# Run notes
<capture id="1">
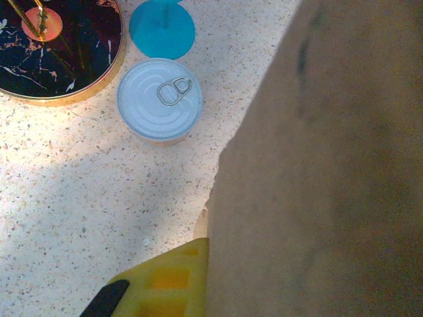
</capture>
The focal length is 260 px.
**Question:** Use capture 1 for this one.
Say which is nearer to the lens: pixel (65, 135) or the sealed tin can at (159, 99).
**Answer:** The sealed tin can at (159, 99).

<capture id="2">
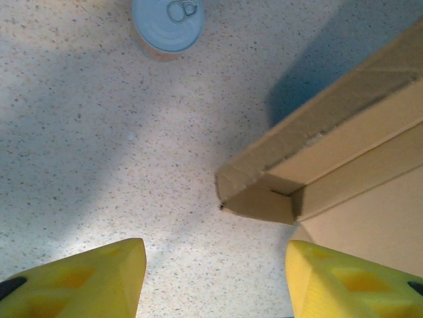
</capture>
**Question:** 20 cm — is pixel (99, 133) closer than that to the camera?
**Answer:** No.

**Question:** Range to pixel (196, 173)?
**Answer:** 37.1 cm.

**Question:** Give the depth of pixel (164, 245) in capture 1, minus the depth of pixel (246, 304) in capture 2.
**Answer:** -16.7 cm.

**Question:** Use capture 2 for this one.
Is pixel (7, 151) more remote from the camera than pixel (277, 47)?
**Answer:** No.

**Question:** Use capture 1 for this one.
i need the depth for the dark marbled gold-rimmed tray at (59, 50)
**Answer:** 25.2 cm.

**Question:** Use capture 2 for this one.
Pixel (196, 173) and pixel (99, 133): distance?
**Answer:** 13.9 cm.

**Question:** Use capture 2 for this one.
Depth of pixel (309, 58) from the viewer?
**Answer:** 40.3 cm.

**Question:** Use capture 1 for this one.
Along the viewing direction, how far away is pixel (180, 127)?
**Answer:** 23.0 cm.

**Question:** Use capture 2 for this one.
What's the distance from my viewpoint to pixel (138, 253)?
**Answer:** 8.7 cm.

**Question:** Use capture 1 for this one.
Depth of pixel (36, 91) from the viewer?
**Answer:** 24.5 cm.

